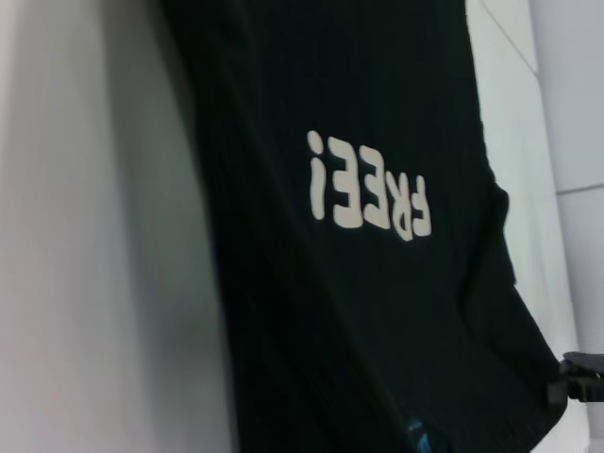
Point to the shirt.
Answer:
[359,312]

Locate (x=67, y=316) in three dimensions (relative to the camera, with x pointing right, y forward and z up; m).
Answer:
(-0.071, 0.181, -0.027)

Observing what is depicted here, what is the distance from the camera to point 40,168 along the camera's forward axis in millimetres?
181

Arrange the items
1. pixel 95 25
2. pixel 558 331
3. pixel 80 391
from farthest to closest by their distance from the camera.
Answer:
1. pixel 558 331
2. pixel 95 25
3. pixel 80 391

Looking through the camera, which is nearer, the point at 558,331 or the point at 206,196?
the point at 206,196

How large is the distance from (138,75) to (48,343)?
4.14 inches

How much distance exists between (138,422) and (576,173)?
88.6cm

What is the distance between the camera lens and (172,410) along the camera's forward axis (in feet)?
0.684

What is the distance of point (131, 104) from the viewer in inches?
8.49

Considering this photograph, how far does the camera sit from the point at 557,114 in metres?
0.934

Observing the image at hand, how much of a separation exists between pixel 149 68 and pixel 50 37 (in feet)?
0.137

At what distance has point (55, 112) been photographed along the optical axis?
189 millimetres

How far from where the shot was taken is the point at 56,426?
0.172 m

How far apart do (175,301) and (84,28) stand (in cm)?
10.3

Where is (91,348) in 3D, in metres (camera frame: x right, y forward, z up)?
(-0.065, 0.185, -0.038)

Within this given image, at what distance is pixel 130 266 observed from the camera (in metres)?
0.203

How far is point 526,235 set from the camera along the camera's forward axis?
723 mm

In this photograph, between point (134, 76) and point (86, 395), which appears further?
point (134, 76)
